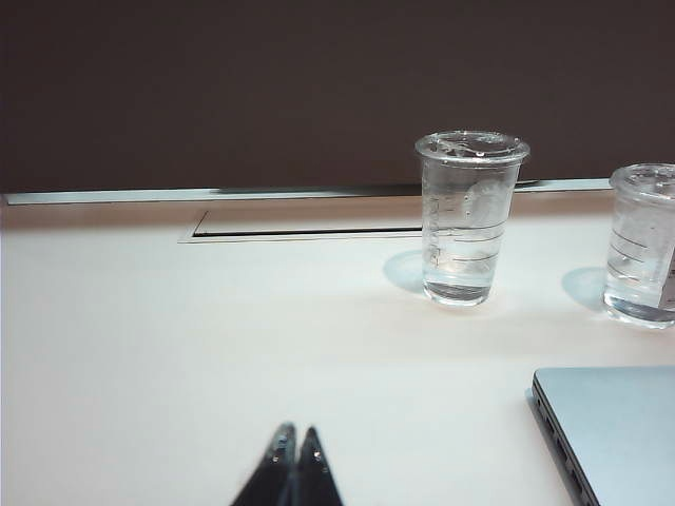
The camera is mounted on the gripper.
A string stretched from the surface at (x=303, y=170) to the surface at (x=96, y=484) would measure 506 millimetres.
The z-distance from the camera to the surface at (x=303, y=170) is 710 millimetres.
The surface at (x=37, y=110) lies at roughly 658 millimetres from the camera.
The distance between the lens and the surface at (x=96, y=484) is 285 millimetres.
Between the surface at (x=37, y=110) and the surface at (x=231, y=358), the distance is 511 millimetres.
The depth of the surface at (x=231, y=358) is 389 millimetres.
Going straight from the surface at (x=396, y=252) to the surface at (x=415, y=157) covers 203 millimetres.
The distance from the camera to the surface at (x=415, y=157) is 704 millimetres.
